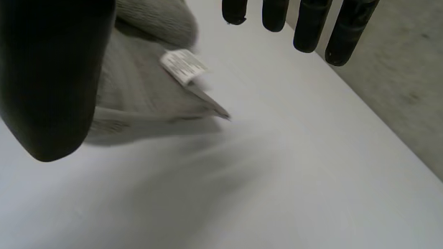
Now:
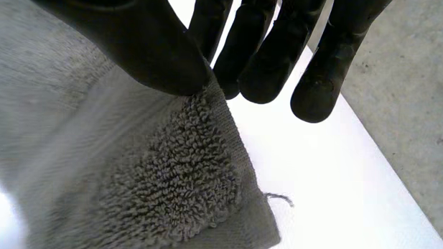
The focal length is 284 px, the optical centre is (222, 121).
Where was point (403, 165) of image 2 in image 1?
out of view
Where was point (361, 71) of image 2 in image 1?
[409, 102]
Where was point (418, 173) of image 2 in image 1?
out of view
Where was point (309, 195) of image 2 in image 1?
[392, 246]
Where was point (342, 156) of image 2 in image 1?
[410, 195]
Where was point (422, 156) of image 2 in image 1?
out of view
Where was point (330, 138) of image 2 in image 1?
[394, 177]
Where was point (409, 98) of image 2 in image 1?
out of view
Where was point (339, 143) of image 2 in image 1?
[404, 181]
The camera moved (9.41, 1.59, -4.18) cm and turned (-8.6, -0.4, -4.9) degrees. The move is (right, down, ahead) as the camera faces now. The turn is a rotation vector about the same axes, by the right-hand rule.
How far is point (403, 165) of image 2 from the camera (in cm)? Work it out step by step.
In image 1: out of view, so can't triangulate
Estimated depth ≈ 58.6 cm
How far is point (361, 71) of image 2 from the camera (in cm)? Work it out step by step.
In image 1: (409, 102)
Lens distortion: small
Without the rotation = (409, 102) rotated by (8.6, 0.4, 4.9) degrees = (418, 75)
Disparity in x = 418 - 361 = 57 px
Pixels from centre = 418 - 222 = 196 px
Depth = (focal length × move right - pixels from centre × move ahead) / disparity = (284 × 9.41 - 196 × (-4.18)) / 57 = (2672.44 - (-819.28)) / 57 = 3491.72 / 57 = 61.3 cm
